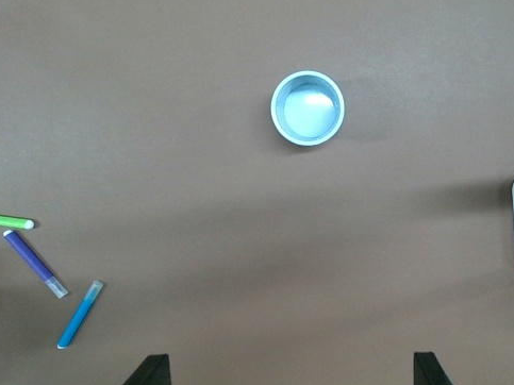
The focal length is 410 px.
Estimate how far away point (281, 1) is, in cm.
57.1
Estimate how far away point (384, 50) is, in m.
0.578
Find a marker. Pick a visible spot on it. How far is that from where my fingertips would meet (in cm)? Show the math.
Where the fingertips would meet: at (292, 359), depth: about 16.4 cm
Marker: at (27, 253), depth: about 63.9 cm
Ahead = object depth - fingertip depth = 63.9 - 16.4 = 47.5 cm
Right of the fingertips: about -44.7 cm
Down from the fingertips: about 0.9 cm
Total distance = sqrt(ahead^2 + right^2 + down^2) = sqrt(47.5^2 + (-44.7)^2 + 0.9^2) = 65.2 cm
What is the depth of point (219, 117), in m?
0.603
